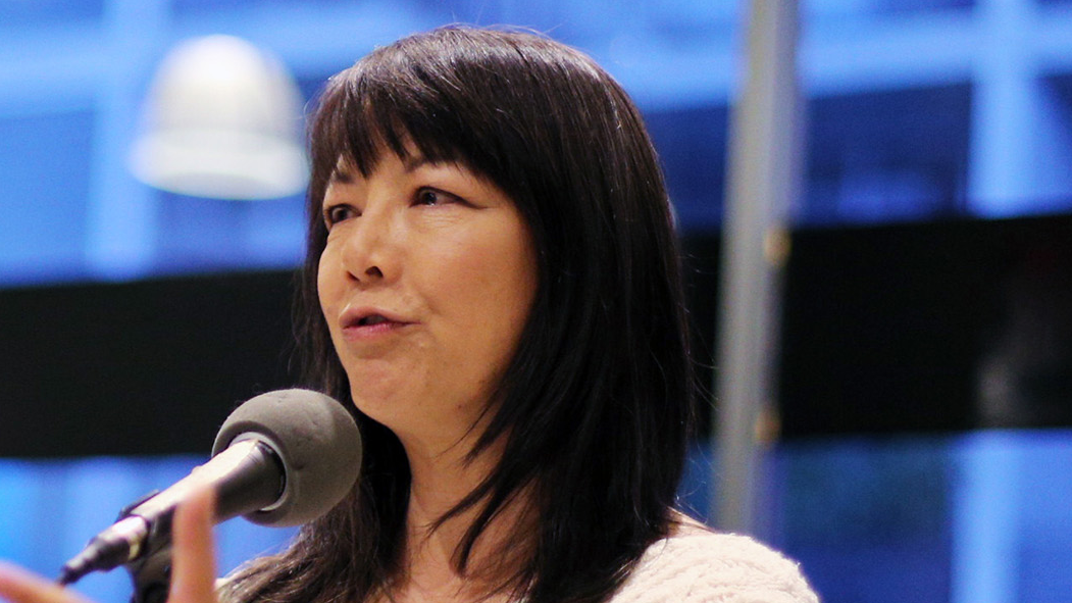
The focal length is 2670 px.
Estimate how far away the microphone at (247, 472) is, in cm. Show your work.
Edges: (59, 581), (351, 413)
Physical size parallel to the image plane ≈ 18.9 cm
Apparent size = √((351 − 59)² + (581 − 413)²) = 337 px
Distance = focal length × physical size / apparent size = 2670 × 18.9 / 337 = 149.7 cm
